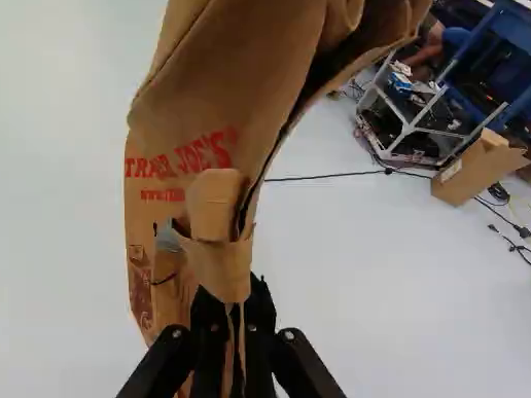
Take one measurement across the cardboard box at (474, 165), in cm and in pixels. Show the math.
Real size ≈ 27.1 cm
Endpoints: (465, 150), (487, 186)
Size in the image = √((487 − 465)² + (186 − 150)²) = 42 px
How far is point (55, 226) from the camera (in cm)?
98.6
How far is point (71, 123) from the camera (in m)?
1.313
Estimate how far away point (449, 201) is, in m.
1.682
